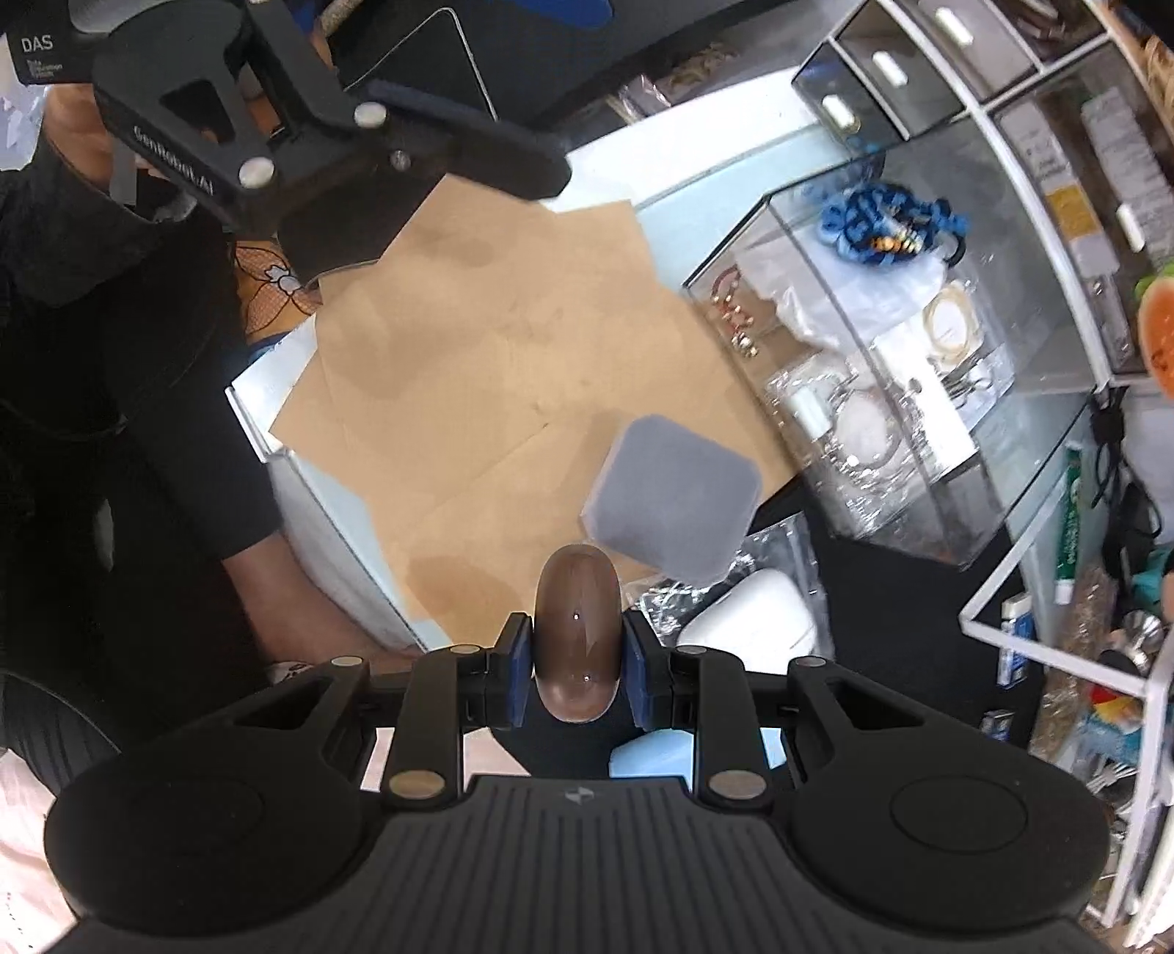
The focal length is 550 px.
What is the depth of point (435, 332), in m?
0.202
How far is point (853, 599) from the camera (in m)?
0.235
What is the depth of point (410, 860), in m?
0.041
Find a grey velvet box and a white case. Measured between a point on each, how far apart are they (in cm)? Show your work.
Grey velvet box: at (672, 507), depth ≈ 17.8 cm
White case: at (756, 617), depth ≈ 19.8 cm
Offset across the image ≈ 5.7 cm
Depth offset = 19.8 − 17.8 = 2.0 cm
Straight-line distance = √(offset across the image² + depth offset²) = √(5.7² + 2.0²) = 6.0 cm
